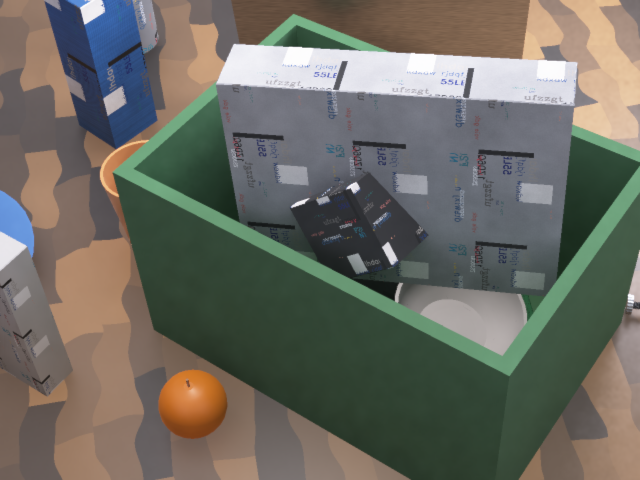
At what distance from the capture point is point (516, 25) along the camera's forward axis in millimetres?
1178

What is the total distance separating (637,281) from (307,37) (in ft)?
1.347

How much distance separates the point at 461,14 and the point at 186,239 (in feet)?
1.413

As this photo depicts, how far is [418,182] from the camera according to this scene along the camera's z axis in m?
0.852

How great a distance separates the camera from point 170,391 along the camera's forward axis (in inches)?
38.57

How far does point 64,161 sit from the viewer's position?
4.153 feet

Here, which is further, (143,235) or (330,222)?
(143,235)

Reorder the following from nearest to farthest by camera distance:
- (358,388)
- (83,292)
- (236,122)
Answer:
(236,122), (358,388), (83,292)

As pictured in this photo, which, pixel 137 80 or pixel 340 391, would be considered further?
pixel 137 80

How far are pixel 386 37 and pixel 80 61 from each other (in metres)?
0.337

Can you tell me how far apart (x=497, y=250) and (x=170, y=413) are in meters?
0.324

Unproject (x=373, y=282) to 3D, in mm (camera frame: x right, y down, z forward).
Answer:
(51, 41, 1052)

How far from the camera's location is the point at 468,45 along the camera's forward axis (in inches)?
47.74

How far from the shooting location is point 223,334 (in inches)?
39.63

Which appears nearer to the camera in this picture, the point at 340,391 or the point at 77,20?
the point at 340,391

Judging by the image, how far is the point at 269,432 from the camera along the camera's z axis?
1.009 meters

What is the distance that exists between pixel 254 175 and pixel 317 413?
9.57 inches

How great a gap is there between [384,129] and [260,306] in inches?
7.91

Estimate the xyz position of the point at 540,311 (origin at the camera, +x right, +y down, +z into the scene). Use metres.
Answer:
(0.163, 0.053, 0.811)

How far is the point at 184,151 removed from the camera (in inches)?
38.85

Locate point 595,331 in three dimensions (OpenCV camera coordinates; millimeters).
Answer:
(245, 81, 978)

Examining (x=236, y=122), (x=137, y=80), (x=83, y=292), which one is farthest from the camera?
(x=137, y=80)

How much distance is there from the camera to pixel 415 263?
36.01 inches
